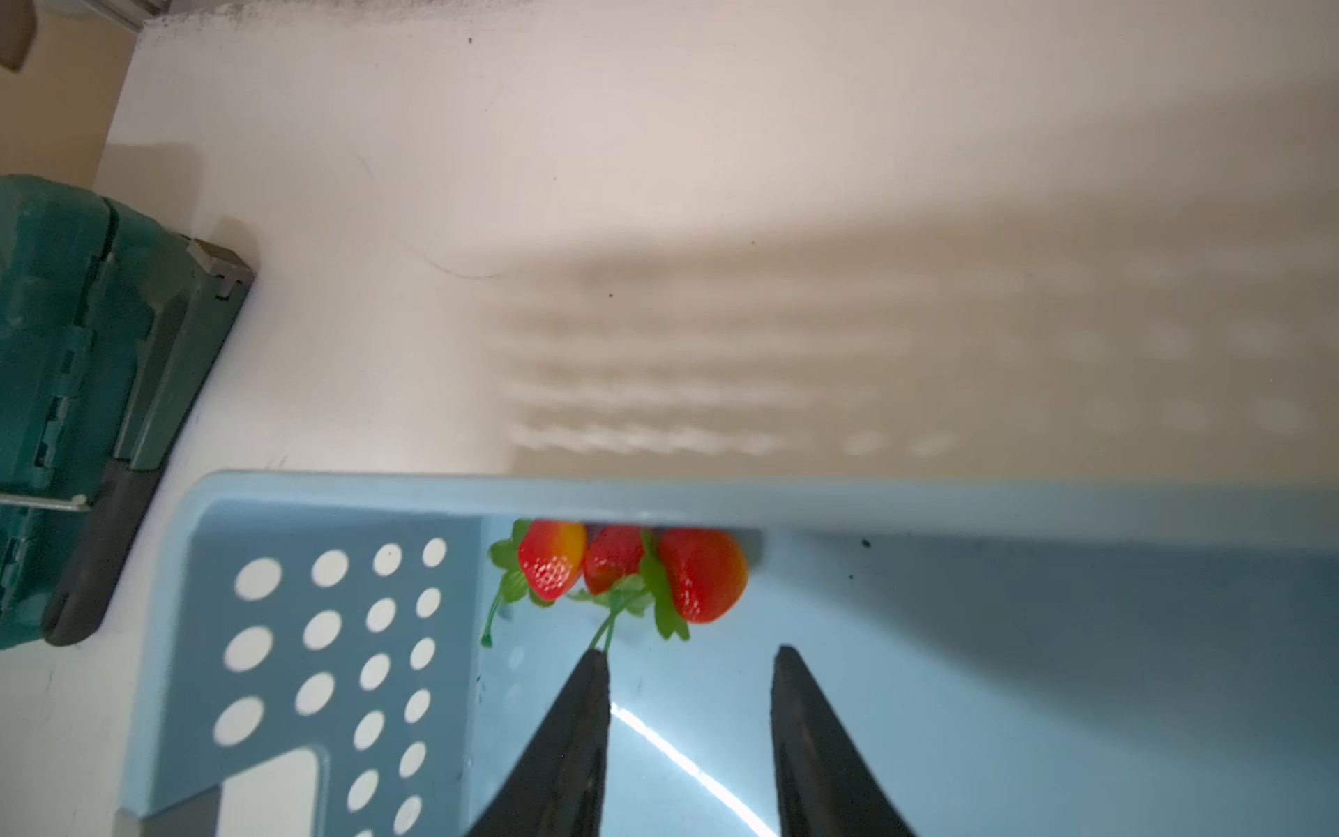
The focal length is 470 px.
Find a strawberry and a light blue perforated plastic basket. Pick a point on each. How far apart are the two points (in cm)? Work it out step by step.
Strawberry: pixel (704, 562), depth ≈ 12.9 cm
Light blue perforated plastic basket: pixel (1071, 655), depth ≈ 11.1 cm
Gap in the image plane ≈ 8.7 cm
Depth gap = 12.9 - 11.1 = 1.8 cm
Distance = sqrt(gap in the image plane^2 + depth gap^2) = sqrt(8.7^2 + 1.8^2) = 8.9 cm
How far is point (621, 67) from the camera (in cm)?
18.5
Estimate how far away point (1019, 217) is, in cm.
13.0
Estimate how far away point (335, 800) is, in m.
0.129
